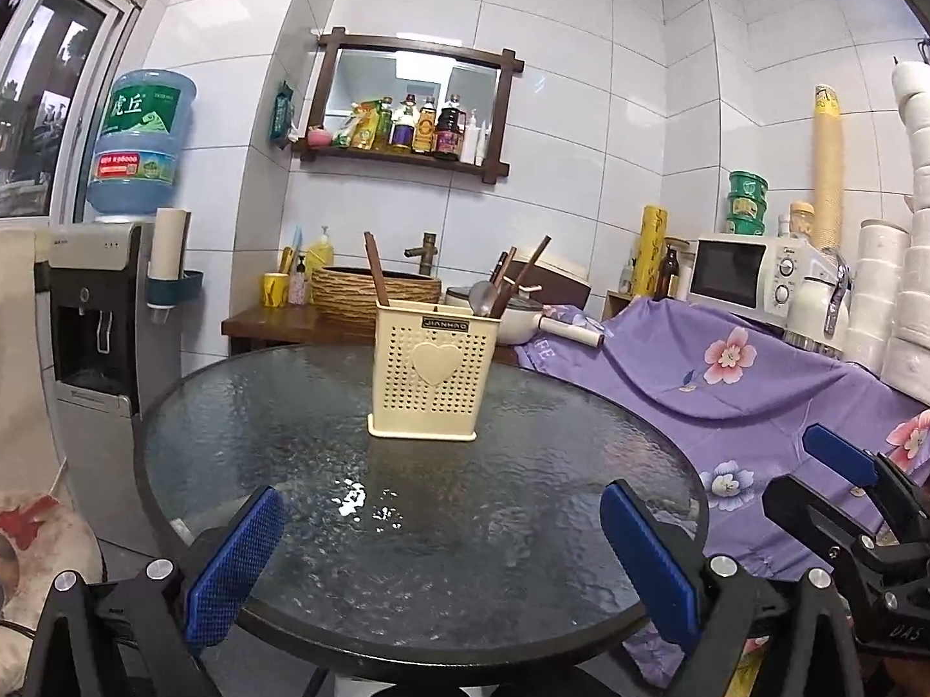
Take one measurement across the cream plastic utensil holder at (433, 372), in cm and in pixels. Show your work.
Real size ≈ 13.2 cm
Edges: (374, 367), (486, 376)
Size in the image = √((486 − 374)² + (376 − 367)²) = 112 px
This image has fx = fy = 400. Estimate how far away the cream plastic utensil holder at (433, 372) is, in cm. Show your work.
Depth = focal length × real size / size in the image = 400 × 13.2 / 112 = 47.1 cm
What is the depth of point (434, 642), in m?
0.20
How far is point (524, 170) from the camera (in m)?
1.32
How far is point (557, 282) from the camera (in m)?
1.21
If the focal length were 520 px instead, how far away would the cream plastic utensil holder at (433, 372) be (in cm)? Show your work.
Depth = focal length × real size / size in the image = 520 × 13.2 / 112 = 61.3 cm
